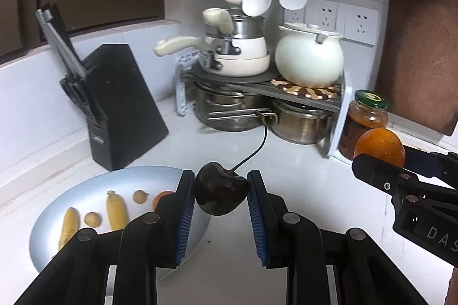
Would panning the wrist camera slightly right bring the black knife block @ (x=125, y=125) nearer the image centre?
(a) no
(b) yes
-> a
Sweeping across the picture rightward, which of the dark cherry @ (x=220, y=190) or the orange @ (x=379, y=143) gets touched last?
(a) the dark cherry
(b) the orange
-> b
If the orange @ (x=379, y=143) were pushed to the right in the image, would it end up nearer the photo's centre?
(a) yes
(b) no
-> b
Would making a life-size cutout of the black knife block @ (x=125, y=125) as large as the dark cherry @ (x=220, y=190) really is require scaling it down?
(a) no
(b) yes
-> b
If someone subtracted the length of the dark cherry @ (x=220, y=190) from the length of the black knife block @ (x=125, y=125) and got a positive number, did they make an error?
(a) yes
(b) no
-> b
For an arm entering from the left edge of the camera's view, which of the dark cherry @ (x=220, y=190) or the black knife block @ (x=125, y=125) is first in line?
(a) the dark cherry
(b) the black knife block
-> b
